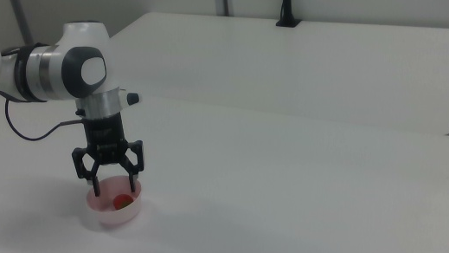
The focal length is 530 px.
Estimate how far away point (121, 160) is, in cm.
105.8
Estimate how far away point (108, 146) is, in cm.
105.4
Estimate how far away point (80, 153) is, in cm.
106.3
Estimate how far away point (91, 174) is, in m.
1.070
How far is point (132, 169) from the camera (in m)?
1.072
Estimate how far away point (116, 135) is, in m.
1.033
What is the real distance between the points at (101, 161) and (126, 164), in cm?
5.2
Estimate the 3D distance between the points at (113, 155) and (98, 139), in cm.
5.0
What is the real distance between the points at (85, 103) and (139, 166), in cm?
17.2
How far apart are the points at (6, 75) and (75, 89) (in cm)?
12.3
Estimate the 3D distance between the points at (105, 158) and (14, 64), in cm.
26.1
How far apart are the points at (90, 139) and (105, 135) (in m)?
0.034
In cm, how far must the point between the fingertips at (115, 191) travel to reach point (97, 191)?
3.7
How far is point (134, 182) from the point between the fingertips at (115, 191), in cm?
4.8
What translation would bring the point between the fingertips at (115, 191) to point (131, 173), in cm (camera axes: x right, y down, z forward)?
3.6, -4.0, -2.5
